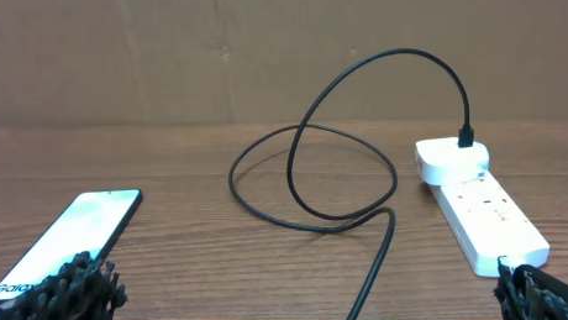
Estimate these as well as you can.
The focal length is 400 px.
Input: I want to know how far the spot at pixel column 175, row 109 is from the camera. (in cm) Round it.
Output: 66
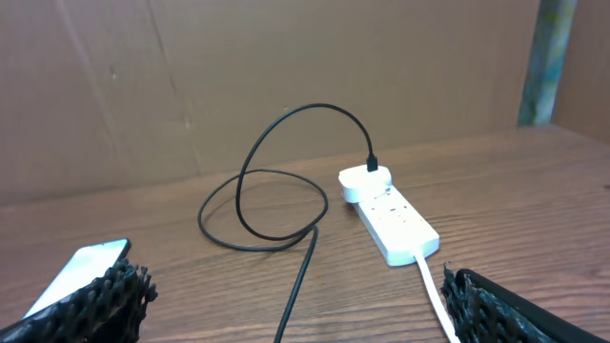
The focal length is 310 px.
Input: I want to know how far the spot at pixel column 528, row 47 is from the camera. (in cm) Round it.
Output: 56
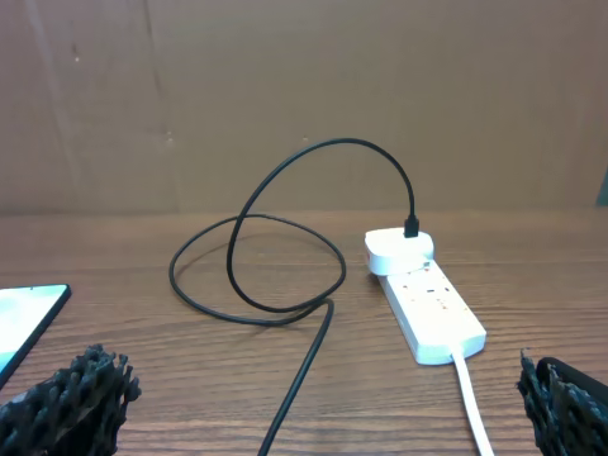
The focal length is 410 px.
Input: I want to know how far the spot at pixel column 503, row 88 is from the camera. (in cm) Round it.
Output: 55
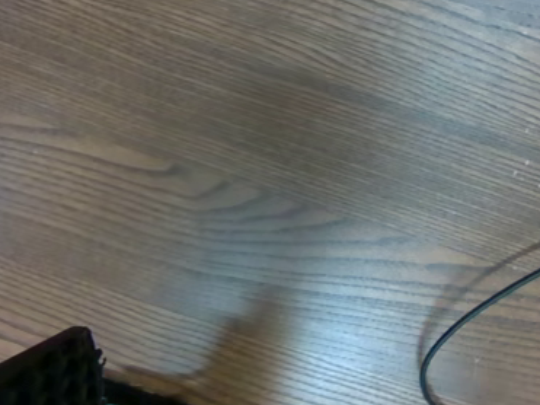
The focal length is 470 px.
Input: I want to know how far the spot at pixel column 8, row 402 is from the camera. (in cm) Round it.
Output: 7
